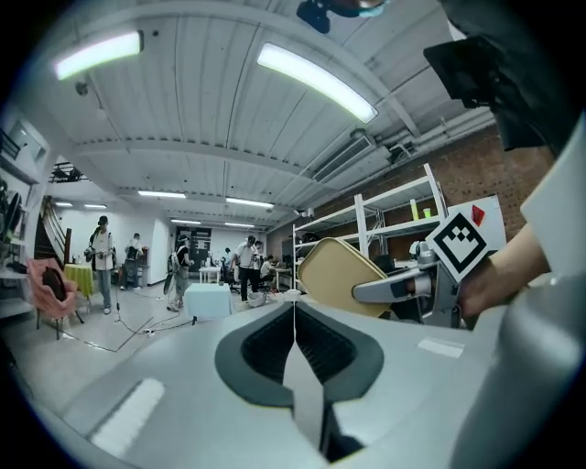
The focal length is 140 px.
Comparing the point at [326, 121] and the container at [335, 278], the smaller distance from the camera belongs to the container at [335, 278].
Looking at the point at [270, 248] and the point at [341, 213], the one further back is the point at [270, 248].
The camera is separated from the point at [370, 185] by 239 cm.
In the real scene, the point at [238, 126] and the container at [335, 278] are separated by 232 cm, point to point.
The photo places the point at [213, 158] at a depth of 195 cm.
